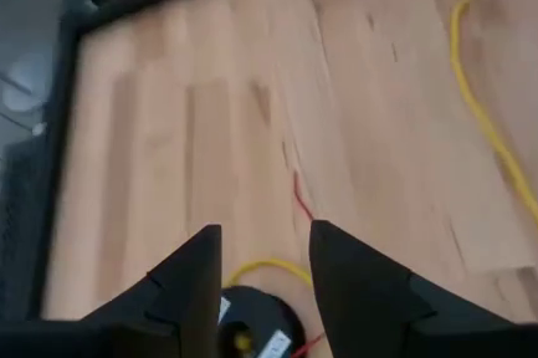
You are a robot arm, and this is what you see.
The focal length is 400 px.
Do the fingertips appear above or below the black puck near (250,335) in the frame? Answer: Above
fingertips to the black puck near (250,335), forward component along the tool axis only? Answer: About 8 cm
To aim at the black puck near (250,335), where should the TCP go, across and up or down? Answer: 0 cm to the left, 11 cm down
